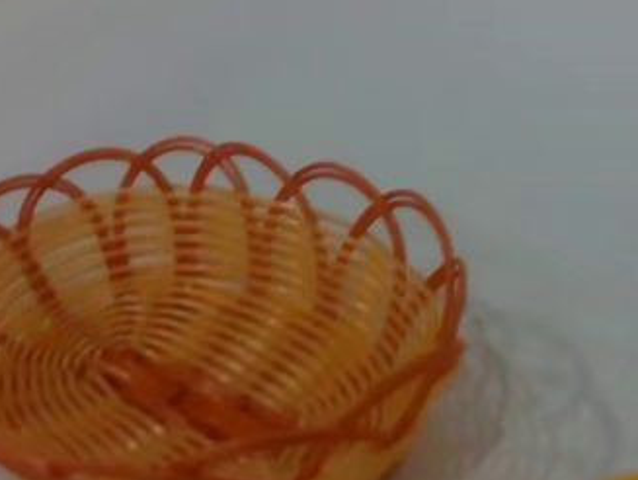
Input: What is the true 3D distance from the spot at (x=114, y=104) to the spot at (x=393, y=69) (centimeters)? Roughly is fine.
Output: 13
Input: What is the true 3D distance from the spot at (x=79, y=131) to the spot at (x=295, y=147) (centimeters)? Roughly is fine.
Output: 11
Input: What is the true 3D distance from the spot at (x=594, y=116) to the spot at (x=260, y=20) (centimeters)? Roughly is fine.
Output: 20
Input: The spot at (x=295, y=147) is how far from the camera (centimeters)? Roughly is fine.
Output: 46
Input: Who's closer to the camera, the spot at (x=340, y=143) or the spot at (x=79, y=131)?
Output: spot at (x=340, y=143)
